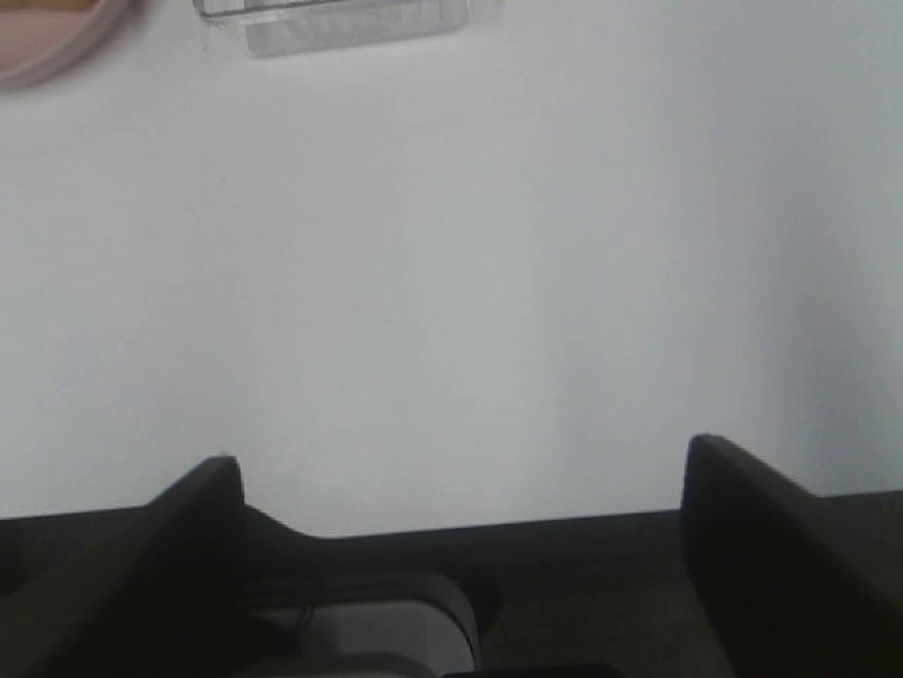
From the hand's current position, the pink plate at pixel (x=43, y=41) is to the left.
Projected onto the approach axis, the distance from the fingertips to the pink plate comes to 32.6 centimeters.
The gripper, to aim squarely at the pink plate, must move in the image up.
